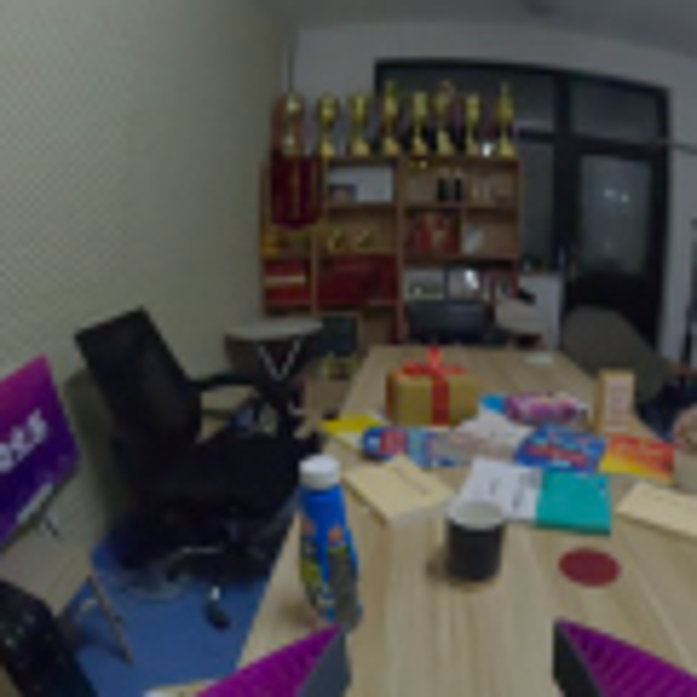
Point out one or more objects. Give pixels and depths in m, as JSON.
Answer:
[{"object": "upright bluish container", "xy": [331, 527], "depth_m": 0.521}, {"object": "long wooden table", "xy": [492, 619], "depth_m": 0.533}]

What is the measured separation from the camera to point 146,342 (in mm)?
1808

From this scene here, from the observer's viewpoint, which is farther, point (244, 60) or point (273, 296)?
point (273, 296)

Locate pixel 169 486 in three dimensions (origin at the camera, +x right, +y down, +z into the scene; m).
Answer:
(-0.613, 0.427, 1.563)

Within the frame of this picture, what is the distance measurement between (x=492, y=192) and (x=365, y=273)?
107.9 centimetres

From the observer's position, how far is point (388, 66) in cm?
345.7

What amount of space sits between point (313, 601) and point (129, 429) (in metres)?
1.186

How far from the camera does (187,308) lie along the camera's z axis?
260.0 centimetres

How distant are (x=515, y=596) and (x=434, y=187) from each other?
327.4 cm

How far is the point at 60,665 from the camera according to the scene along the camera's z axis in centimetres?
90.2

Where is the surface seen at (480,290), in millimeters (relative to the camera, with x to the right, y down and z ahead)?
(945, -438, 3582)

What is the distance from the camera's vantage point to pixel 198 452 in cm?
187.5

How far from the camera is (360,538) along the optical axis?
75.1cm

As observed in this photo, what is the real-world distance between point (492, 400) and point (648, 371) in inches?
78.38

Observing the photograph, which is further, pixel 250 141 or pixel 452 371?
pixel 250 141

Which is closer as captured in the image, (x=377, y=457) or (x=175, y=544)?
(x=377, y=457)

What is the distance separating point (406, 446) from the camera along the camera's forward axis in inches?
41.54

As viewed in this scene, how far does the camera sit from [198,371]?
2.747 metres
